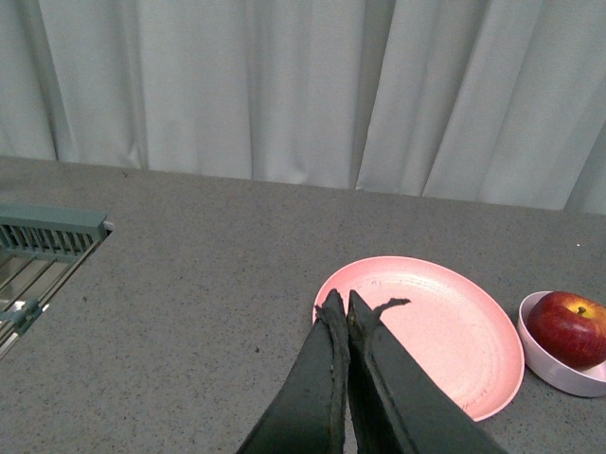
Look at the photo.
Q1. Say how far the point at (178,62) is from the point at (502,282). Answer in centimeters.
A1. around 61.4 cm

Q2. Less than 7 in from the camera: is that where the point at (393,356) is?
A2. yes

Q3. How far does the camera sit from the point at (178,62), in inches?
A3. around 24.8 in

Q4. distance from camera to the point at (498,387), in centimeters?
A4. around 37.5 cm

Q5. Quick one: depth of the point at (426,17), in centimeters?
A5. around 54.7 cm

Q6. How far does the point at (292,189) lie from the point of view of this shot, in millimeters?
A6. around 717 mm

